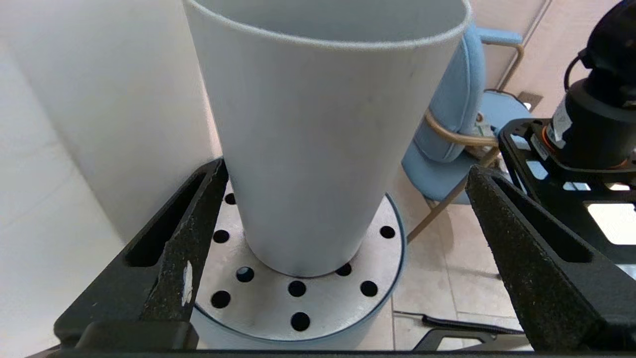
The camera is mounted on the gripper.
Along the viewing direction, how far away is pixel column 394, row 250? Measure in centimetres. Somewhere near 16.3 cm.
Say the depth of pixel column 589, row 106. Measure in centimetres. Looks like 34.4 cm.
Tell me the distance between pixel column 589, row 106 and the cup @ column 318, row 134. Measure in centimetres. Around 40.3 cm, point to point.
